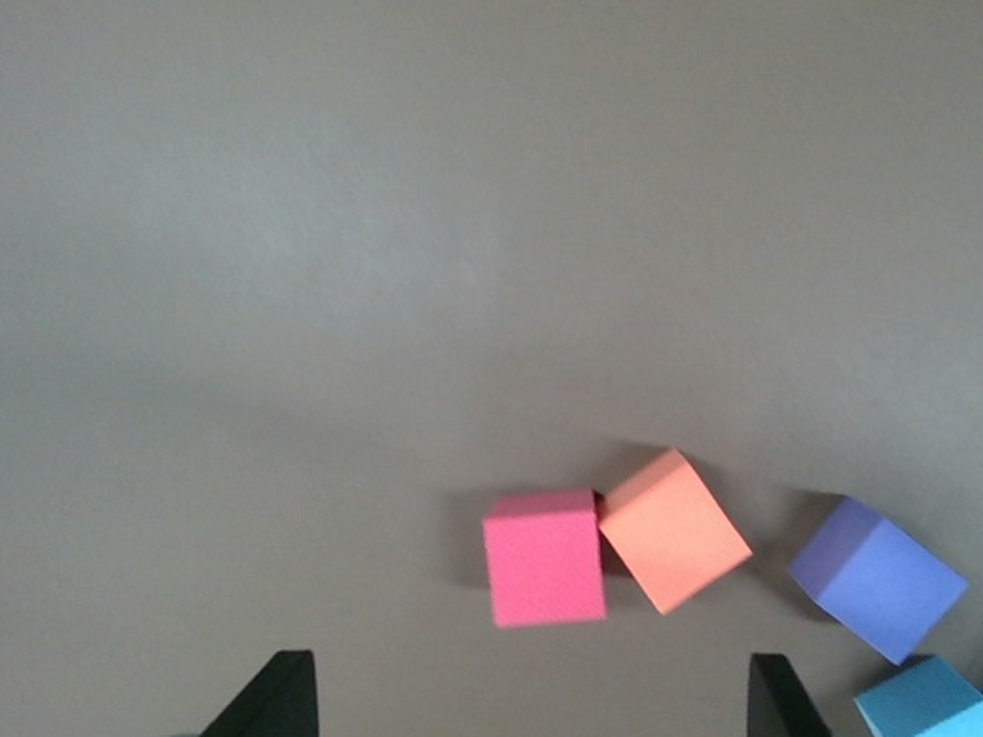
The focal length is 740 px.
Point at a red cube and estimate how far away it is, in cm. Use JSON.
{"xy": [544, 557], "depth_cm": 39.7}
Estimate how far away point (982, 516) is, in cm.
45.5
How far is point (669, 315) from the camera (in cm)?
44.5
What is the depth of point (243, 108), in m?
0.44
